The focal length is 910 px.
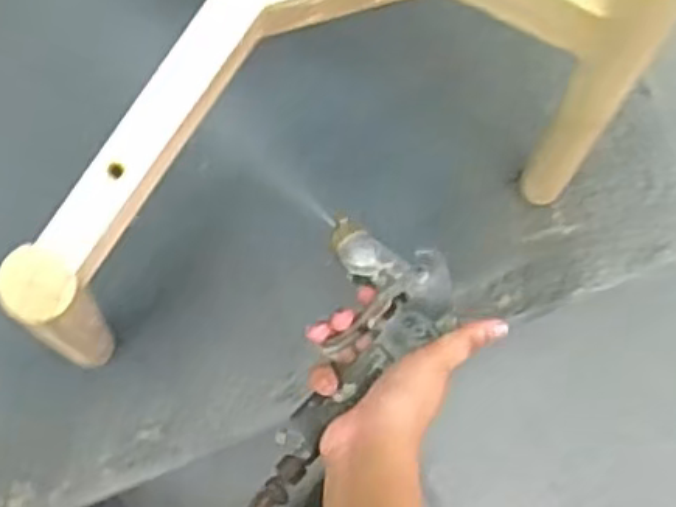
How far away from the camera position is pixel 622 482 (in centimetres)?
131.0

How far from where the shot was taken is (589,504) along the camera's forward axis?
1.295 m

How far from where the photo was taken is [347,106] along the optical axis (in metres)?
0.893

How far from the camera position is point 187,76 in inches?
19.08

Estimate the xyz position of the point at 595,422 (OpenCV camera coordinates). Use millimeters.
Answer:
(364, 242, 1322)

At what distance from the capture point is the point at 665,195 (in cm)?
92.1

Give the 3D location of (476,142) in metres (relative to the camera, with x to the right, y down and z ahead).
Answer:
(0.132, -0.107, 0.904)

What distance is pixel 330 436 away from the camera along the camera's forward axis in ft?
1.822

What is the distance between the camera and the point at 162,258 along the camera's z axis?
867 mm

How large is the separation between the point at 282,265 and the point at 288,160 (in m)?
0.101

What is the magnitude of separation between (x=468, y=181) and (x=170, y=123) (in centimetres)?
47.5

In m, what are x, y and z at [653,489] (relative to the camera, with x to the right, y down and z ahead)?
(0.442, 0.334, 1.312)

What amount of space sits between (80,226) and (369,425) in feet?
0.673

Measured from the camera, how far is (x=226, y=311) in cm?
88.2

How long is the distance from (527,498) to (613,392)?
0.204 meters

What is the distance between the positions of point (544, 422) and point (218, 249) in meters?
0.630

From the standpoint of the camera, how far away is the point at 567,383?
1.317 m
